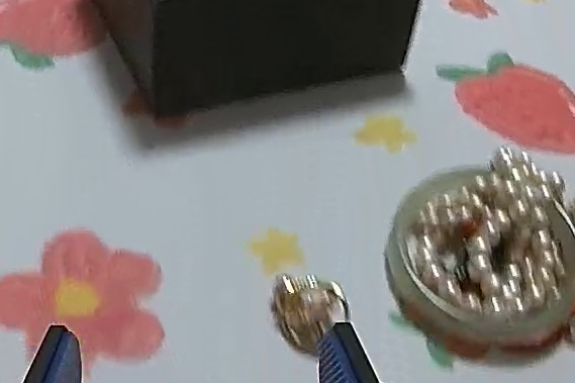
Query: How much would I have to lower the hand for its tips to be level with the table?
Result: approximately 4.3 cm
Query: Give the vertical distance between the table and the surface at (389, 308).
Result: approximately 0.0 cm
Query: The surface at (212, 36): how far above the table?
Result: approximately 3.6 cm
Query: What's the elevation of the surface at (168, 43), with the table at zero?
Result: approximately 3.7 cm
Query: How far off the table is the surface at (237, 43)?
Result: approximately 3.2 cm
